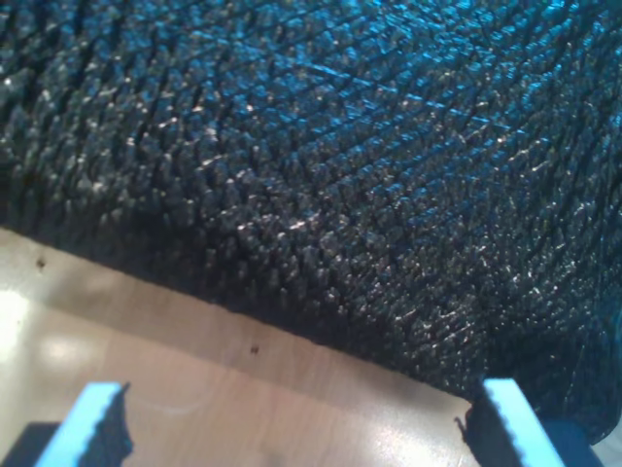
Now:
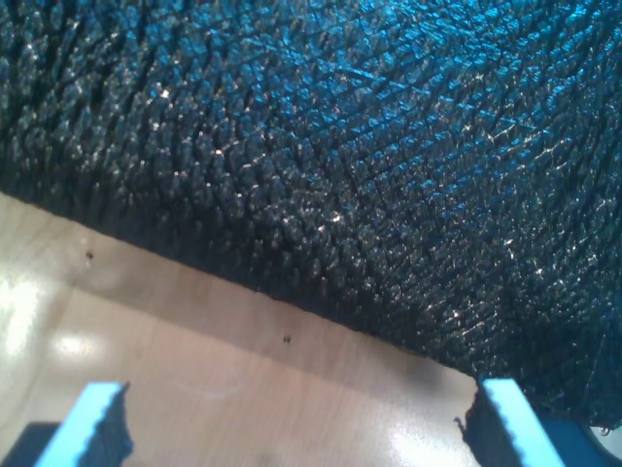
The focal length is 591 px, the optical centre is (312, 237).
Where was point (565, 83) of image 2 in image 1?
[541, 79]
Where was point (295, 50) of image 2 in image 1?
[250, 44]
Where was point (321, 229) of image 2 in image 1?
[279, 236]
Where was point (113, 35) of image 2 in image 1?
[46, 28]
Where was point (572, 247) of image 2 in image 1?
[549, 254]
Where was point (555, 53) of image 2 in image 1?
[531, 47]
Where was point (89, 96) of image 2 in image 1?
[21, 95]
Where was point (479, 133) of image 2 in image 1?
[449, 134]
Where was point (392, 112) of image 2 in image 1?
[356, 111]
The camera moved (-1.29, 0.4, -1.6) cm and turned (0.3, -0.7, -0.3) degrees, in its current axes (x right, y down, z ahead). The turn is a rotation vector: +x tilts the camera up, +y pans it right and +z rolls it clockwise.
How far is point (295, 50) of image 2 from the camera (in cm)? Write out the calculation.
Same point in image 1: (250, 44)
Lens distortion: small
With the camera's turn undone = (250, 44) rotated by (-0.3, 0.7, 0.3) degrees = (258, 47)
Parallax in x = 258 − 295 = -37 px
Pixels from centre = 258 − 312 = -54 px
Depth = (focal length × move right − pixels from centre × move ahead) ÷ parallax = (591 × (-1.29) − (-54) × (-1.6)) ÷ (-37) = (-762.39 − 86.4) ÷ (-37) = -848.79 ÷ (-37) = 22.9 cm
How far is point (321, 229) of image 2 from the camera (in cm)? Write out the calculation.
Same point in image 1: (279, 236)
Lens distortion: small
With the camera's turn undone = (279, 236) rotated by (-0.3, 0.7, 0.3) degrees = (286, 239)
Parallax in x = 286 − 321 = -35 px
Pixels from centre = 286 − 312 = -26 px
Depth = (focal length × move right − pixels from centre × move ahead) ÷ parallax = (591 × (-1.29) − (-26) × (-1.6)) ÷ (-35) = (-762.39 − 41.6) ÷ (-35) = -803.99 ÷ (-35) = 23.0 cm
